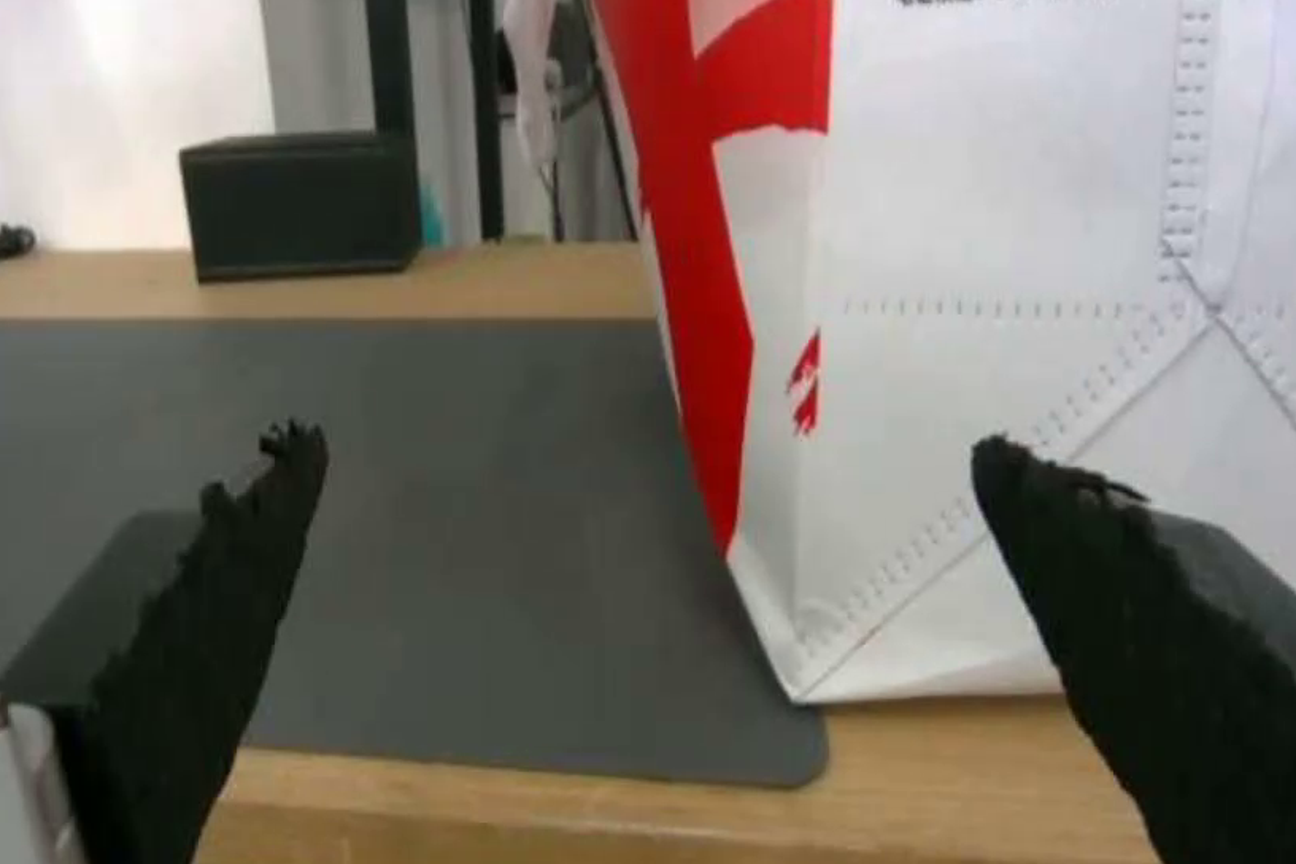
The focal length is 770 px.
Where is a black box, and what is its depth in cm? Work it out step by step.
Pixel: (307, 202)
Opposite edges: (187, 211), (419, 197)
Apparent span = √((419 − 187)² + (211 − 197)²) = 232 px
Actual span ≈ 22.2 cm
Distance from the camera = focal length × actual span ÷ apparent span = 770 × 22.2 ÷ 232 = 73.7 cm
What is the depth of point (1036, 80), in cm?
22.1
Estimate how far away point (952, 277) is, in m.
0.236
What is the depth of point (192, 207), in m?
0.745
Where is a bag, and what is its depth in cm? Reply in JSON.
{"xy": [990, 146], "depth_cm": 22.6}
